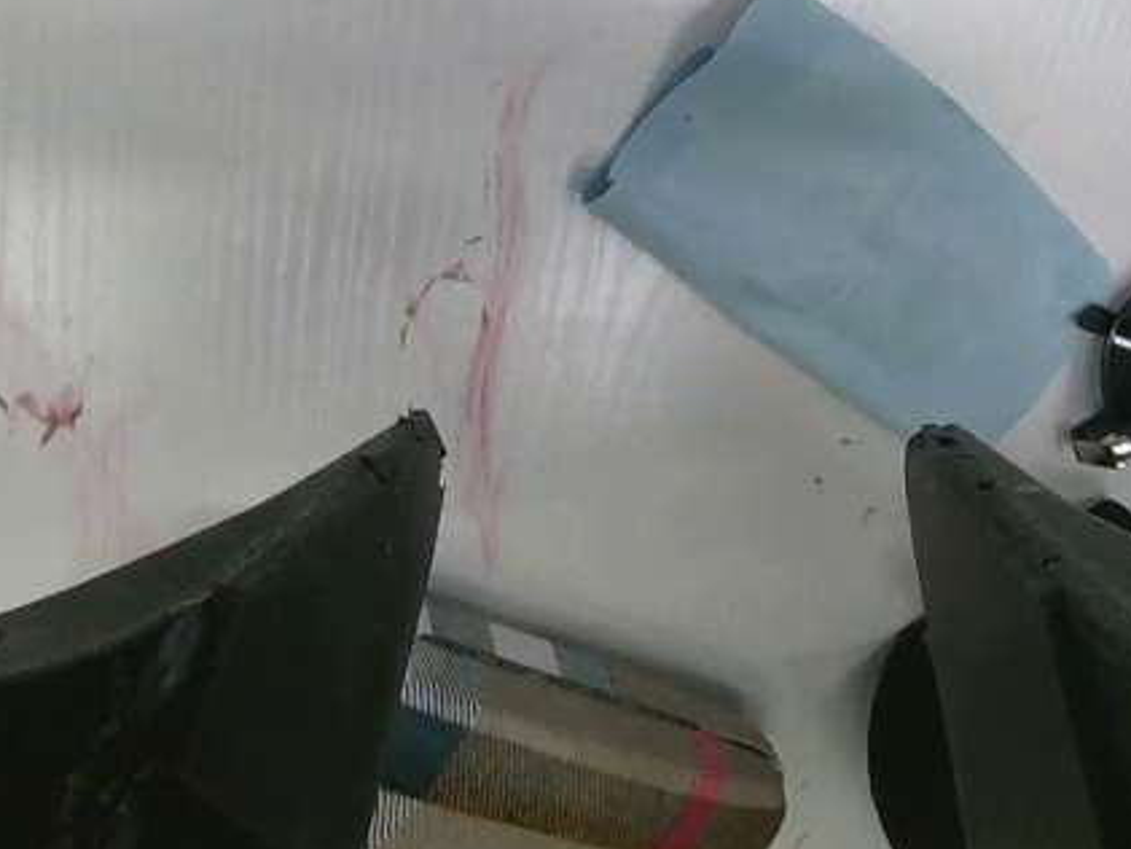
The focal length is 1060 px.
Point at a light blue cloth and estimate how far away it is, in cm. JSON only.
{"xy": [799, 173], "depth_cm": 22.9}
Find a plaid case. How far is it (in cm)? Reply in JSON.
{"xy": [570, 791], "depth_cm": 22.7}
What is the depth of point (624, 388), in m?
0.236
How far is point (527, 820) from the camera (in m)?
0.226
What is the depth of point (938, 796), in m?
0.284
